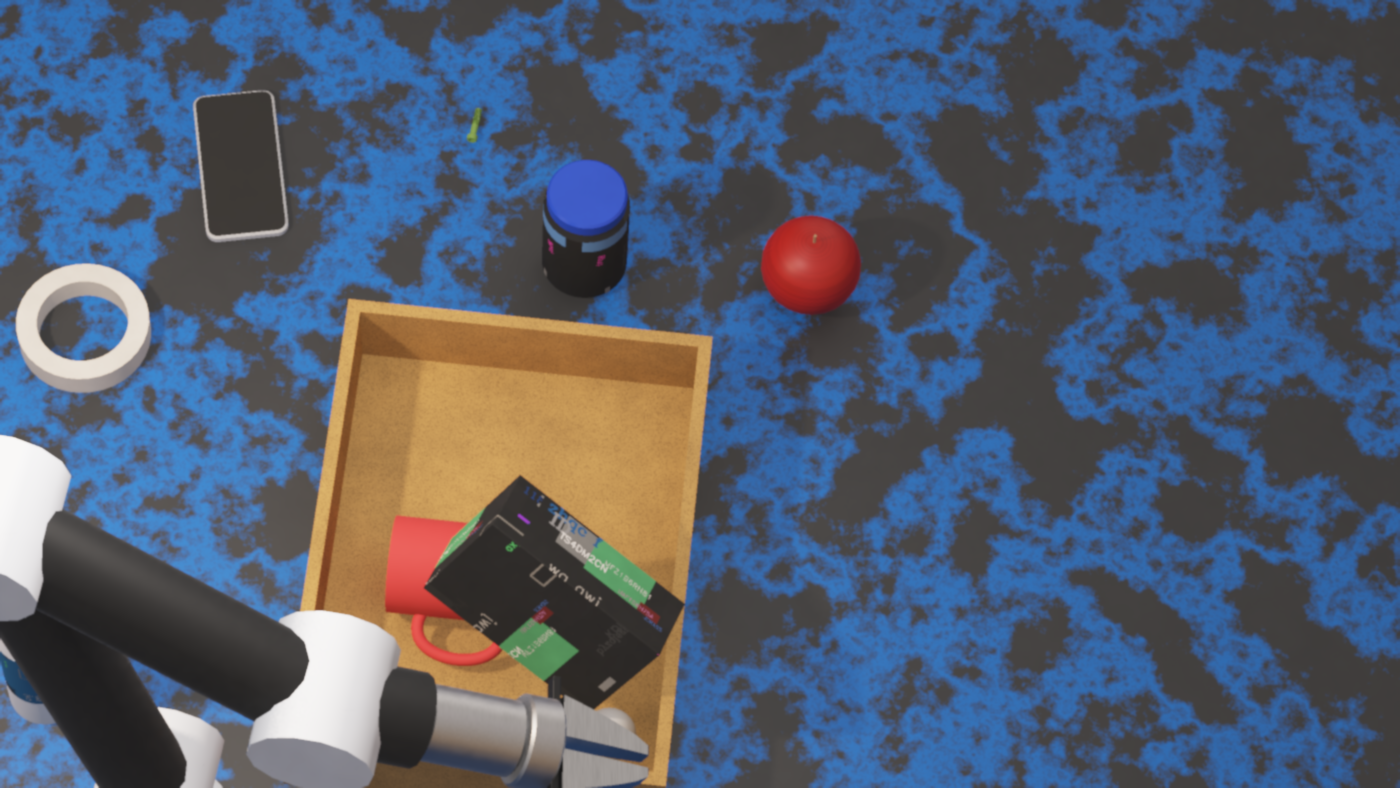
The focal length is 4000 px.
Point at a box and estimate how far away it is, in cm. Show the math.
Position in the image: (554, 594)
Opposite edges: (465, 526), (644, 666)
Span in pixels = sqrt((644 - 465)^2 + (666 - 526)^2) = 227 px
True span ≈ 17.7 cm
Distance = focal length * true span / span in pixels = 4000 * 17.7 / 227 = 311.9 cm
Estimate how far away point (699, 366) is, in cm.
326.8
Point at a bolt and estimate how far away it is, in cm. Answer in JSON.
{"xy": [474, 126], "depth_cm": 344.6}
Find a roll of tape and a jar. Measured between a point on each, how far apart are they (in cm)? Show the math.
Roll of tape: pixel (77, 286), depth ≈ 334.3 cm
Jar: pixel (585, 229), depth ≈ 327.9 cm
Difference in the image plane ≈ 42.9 cm
Depth difference = 334.3 - 327.9 = 6.4 cm
Total distance = sqrt(difference in the image plane^2 + depth difference^2) = sqrt(42.9^2 + 6.4^2) = 43.4 cm
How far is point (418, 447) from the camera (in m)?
3.302
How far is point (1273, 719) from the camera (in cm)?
322.4
